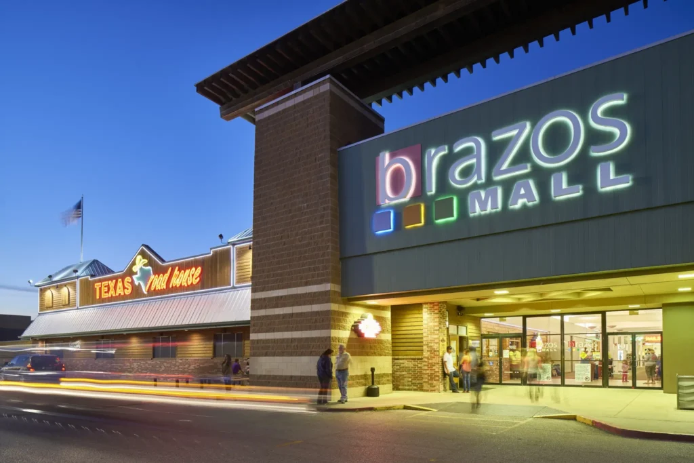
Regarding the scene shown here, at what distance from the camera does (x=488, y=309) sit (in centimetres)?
2620

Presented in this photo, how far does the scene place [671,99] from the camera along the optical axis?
1511 centimetres

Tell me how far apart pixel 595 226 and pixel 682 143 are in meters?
2.92

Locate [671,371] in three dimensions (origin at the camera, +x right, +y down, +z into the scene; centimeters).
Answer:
(1180, 511, 2173)

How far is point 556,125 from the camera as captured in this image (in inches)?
671

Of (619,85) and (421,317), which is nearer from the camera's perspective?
(619,85)

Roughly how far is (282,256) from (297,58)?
27.2 ft

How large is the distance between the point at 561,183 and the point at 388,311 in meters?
9.52

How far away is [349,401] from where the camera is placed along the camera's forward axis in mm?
19500

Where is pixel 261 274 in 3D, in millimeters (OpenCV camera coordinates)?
(-3325, 1669, 23344)

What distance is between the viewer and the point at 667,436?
11.8m

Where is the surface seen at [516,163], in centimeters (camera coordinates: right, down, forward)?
(502, -202, 1766)

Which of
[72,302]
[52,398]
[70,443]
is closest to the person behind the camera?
[70,443]

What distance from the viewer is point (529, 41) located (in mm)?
21953

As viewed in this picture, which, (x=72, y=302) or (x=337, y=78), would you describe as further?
(x=72, y=302)

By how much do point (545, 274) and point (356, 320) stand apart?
25.2 ft

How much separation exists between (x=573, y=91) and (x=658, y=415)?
8827 mm

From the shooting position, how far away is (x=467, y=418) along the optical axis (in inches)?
592

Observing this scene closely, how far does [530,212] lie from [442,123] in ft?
14.7

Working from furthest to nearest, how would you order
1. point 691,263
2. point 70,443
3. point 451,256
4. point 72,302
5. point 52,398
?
1. point 72,302
2. point 52,398
3. point 451,256
4. point 691,263
5. point 70,443

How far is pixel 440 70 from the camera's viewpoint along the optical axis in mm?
23984

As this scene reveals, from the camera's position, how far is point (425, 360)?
75.2 ft

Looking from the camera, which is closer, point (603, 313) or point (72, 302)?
point (603, 313)
